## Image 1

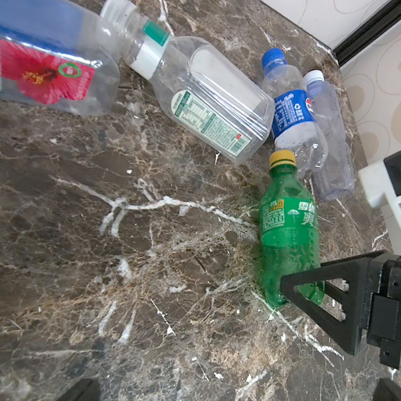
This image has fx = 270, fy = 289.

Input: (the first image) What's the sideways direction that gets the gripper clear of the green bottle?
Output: left
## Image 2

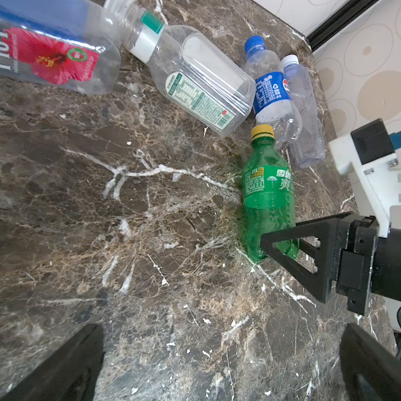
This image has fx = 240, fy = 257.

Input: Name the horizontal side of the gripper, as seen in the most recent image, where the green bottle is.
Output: right
